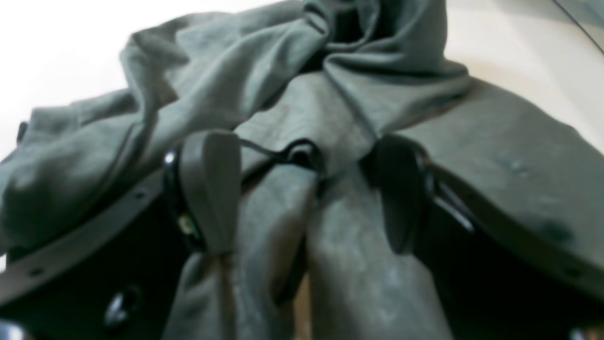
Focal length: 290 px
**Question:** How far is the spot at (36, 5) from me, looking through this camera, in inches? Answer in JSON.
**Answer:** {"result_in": 12.0}

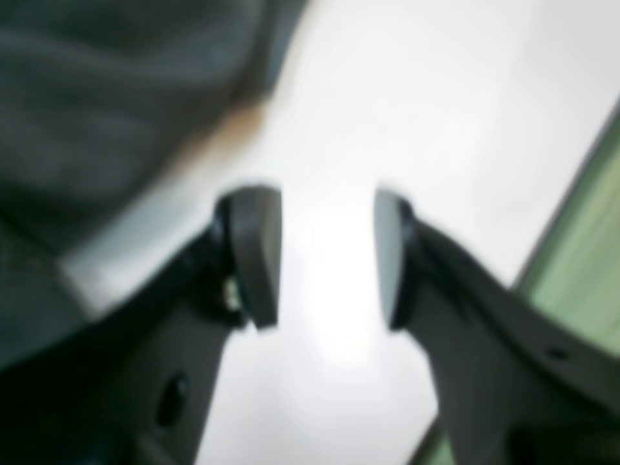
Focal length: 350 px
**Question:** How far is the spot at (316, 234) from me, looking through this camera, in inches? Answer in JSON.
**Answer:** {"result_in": 6.4}

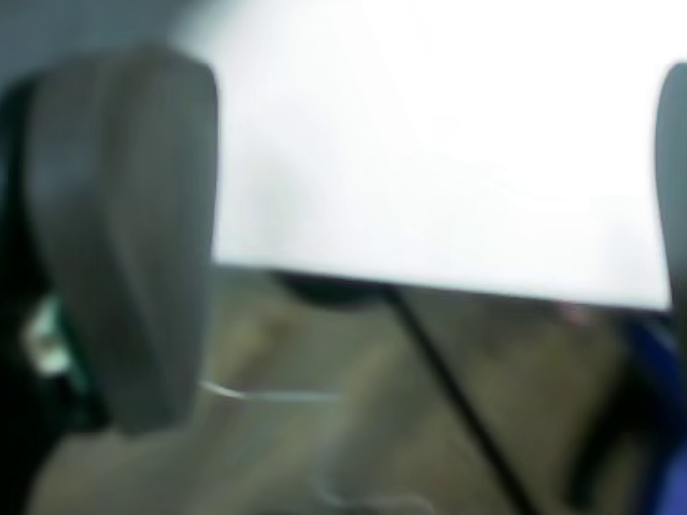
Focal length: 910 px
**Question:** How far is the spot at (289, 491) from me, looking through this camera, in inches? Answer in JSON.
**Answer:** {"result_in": 52.0}

